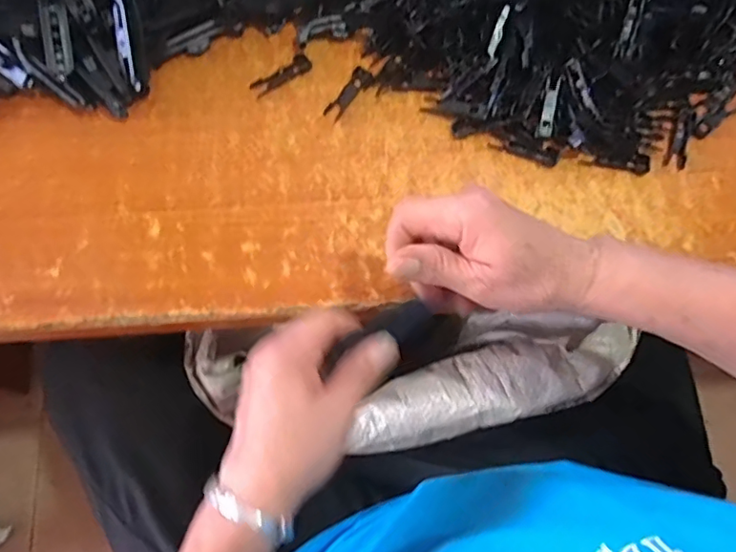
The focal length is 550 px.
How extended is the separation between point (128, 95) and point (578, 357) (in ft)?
1.424

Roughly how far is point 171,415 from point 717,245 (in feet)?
1.544

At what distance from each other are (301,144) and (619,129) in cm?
25.6

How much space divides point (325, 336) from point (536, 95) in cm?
26.4

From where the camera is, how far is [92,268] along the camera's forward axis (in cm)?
39.6

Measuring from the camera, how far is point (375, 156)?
0.447 m

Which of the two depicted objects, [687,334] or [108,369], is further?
[108,369]

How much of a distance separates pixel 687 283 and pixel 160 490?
1.324 ft

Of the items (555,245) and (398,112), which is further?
(398,112)

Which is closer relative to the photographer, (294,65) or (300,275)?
(300,275)

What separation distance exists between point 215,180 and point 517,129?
0.811 feet

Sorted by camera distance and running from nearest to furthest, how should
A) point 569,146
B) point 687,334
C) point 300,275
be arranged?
point 687,334 < point 300,275 < point 569,146

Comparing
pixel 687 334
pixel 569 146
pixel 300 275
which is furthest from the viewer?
pixel 569 146

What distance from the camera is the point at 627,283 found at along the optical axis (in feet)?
1.034

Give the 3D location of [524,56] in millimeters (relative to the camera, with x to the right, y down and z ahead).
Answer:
(123, -174, 448)

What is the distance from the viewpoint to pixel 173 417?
487mm

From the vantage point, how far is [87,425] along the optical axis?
1.484ft

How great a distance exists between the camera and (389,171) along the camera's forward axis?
1.450ft

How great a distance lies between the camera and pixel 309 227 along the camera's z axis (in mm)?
420

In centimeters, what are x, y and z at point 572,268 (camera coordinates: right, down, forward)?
(11.4, -0.4, 32.0)

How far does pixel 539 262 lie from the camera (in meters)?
0.314

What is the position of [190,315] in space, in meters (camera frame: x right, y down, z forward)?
(-0.129, 0.029, 0.391)

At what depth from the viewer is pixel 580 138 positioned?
17.46 inches
